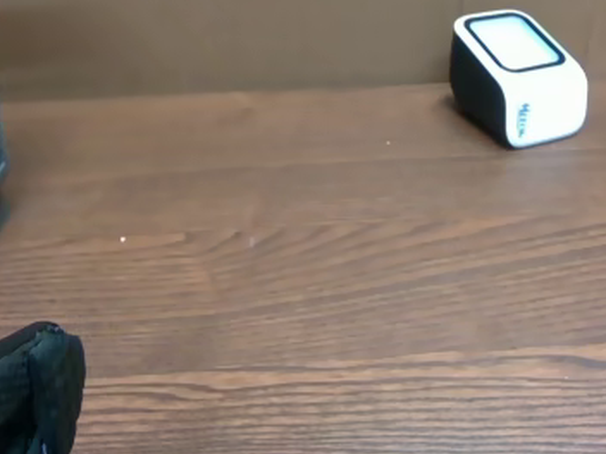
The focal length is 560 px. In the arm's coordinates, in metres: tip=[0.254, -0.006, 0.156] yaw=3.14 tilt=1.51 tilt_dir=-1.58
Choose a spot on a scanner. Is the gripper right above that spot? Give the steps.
Scanner: at (519, 78)
Going straight down, the gripper lands: below the image
Offset right in the image: about 0.152 m
Offset up in the image: about 0.383 m
Image right, in the arm's axes = (cos(yaw), sin(yaw)) = (cos(3.14), sin(3.14)) = (-1.000, 0.002)
Image up, in the arm's axes = (-sin(yaw), cos(yaw)) = (-0.002, -1.000)
Move = offset right * image right + offset up * image up = 0.152 * (-1.000, 0.002) + 0.383 * (-0.002, -1.000) = (-0.153, -0.383) m
Target = tip + move = (0.254, -0.006) + (-0.153, -0.383) = (0.101, -0.389) m
Length of the move = sqrt((-0.153)^2 + (-0.383)^2) = 0.412 m
Lined up (within 0.02 m)? 0.412 >= 0.02, so no
